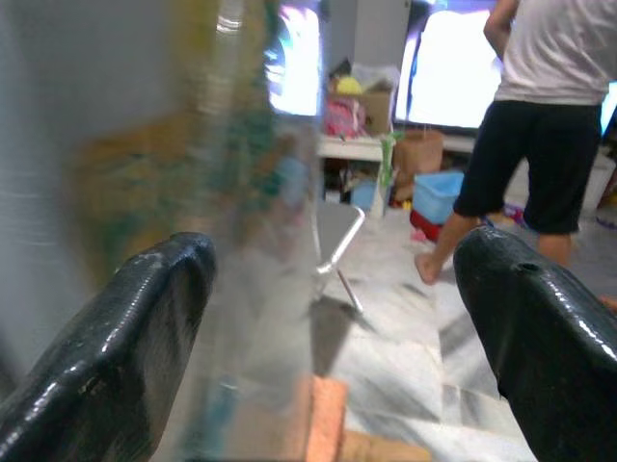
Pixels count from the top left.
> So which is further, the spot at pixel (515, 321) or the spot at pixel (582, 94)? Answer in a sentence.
Out of the spot at pixel (515, 321) and the spot at pixel (582, 94), the one further from the camera is the spot at pixel (582, 94).
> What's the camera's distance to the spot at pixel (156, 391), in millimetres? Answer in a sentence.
The photo places the spot at pixel (156, 391) at a depth of 69mm.
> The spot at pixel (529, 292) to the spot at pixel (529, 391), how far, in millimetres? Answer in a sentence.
As the crow flies, the spot at pixel (529, 292) to the spot at pixel (529, 391) is 18mm.
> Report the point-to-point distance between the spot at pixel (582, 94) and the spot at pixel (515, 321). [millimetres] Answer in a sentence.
The straight-line distance between the spot at pixel (582, 94) and the spot at pixel (515, 321) is 1209mm.
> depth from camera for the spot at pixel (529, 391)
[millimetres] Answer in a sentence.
The z-distance from the camera to the spot at pixel (529, 391) is 70mm.
